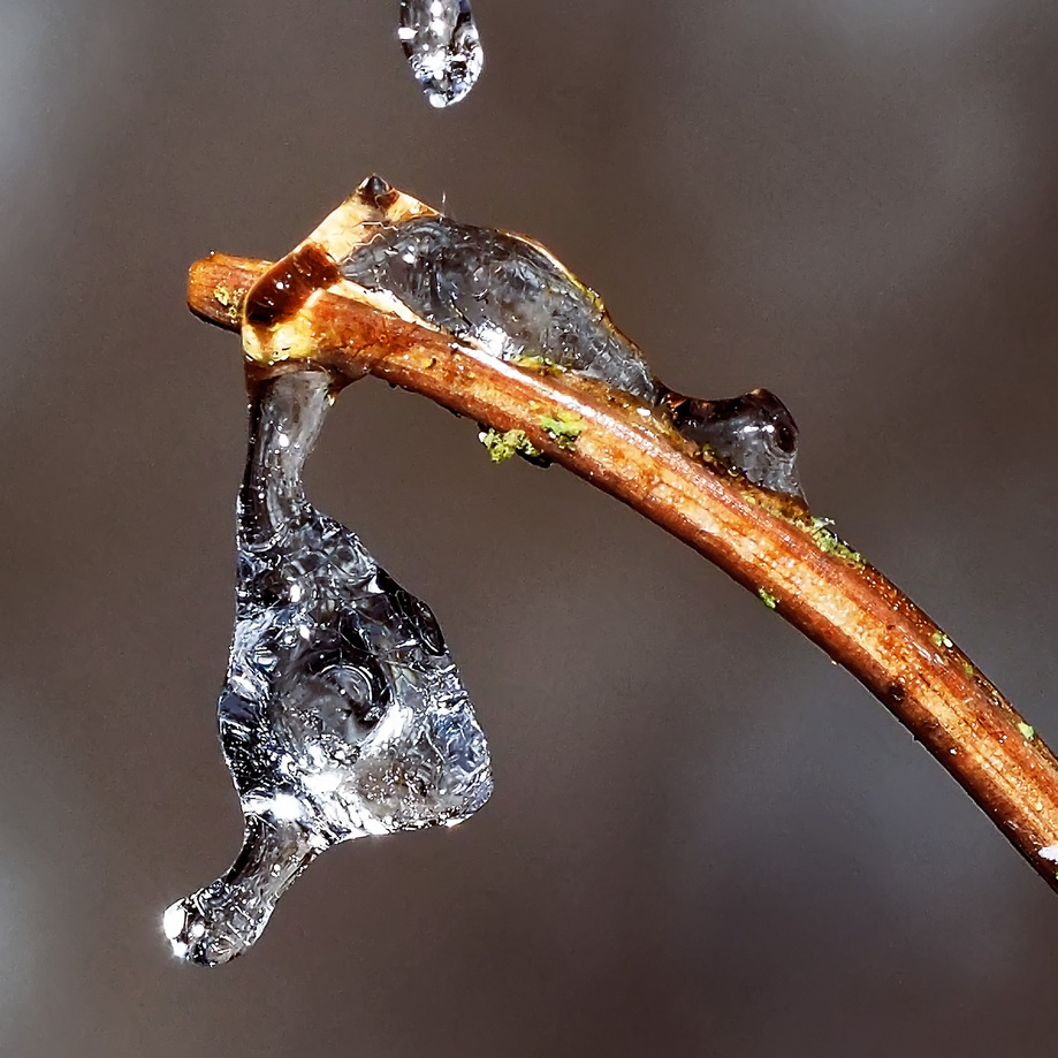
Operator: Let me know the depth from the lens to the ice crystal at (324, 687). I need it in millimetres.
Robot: 92 mm
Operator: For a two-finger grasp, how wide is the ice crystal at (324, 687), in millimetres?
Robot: 11 mm
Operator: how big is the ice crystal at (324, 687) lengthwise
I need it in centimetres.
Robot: 2.5 cm
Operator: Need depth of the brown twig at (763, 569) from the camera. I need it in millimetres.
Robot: 83 mm
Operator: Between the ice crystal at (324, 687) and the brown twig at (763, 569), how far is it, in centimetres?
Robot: 2.1 cm
